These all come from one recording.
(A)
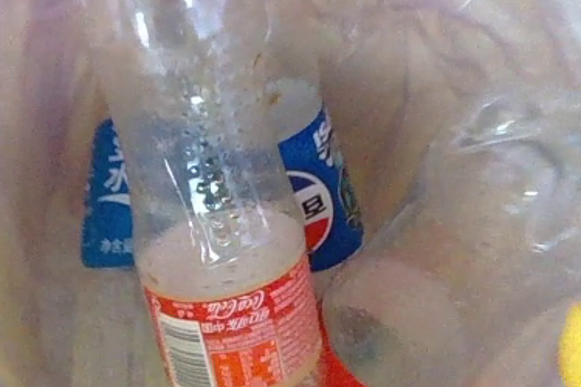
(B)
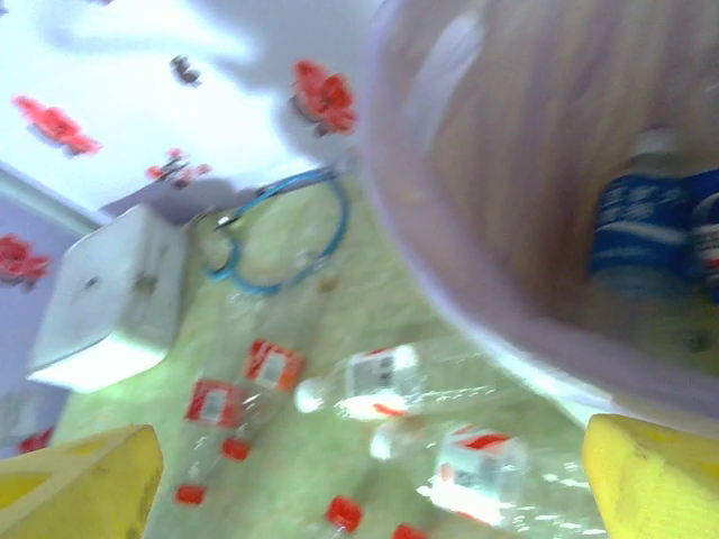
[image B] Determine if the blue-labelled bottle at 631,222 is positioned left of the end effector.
No.
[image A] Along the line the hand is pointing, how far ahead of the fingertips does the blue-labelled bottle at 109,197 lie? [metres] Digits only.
0.154
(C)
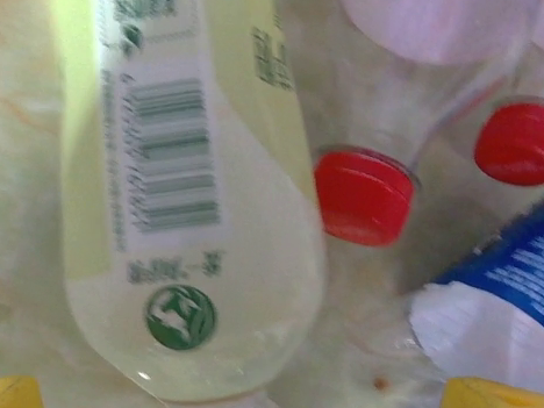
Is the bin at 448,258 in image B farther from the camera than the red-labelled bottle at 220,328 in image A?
No.
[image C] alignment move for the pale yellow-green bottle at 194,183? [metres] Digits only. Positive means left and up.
0.009, 0.038
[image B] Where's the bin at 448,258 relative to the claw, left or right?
right
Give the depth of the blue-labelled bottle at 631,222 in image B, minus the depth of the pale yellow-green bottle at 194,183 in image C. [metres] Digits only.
0.191
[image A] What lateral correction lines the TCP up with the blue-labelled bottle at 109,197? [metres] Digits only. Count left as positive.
0.063
